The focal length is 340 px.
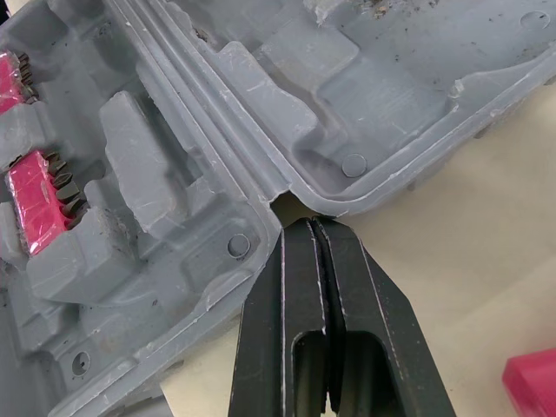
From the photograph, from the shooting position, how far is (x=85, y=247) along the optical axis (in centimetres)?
11.7

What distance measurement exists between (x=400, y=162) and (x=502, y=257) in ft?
0.127

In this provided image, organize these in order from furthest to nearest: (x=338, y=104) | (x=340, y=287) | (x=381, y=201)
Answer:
(x=338, y=104) > (x=381, y=201) > (x=340, y=287)

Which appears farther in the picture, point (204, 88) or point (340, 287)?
point (204, 88)

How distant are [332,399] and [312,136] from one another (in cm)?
7.0

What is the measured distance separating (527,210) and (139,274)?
0.392ft

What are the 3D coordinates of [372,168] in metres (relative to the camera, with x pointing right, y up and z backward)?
(0.028, 0.011, -0.098)

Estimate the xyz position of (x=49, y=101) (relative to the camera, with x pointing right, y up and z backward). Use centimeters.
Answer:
(-11.0, 5.1, -16.4)

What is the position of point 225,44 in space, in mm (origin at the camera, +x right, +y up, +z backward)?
(-20, 65, -135)

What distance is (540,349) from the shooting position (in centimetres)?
8.0

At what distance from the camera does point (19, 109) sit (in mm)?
153

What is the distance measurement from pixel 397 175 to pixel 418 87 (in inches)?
1.52

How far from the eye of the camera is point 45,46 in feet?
0.597

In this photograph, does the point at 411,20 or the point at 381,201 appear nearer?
the point at 381,201

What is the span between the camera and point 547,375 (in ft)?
0.240

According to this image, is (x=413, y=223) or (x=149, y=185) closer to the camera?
(x=413, y=223)

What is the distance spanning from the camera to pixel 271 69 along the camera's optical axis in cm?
12.3

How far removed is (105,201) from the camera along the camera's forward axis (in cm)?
12.9

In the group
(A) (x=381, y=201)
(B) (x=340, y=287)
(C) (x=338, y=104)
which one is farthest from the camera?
(C) (x=338, y=104)

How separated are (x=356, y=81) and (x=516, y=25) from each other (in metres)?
0.048

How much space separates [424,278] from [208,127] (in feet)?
0.263

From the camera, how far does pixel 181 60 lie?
12.8cm

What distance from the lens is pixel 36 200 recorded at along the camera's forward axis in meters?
0.132
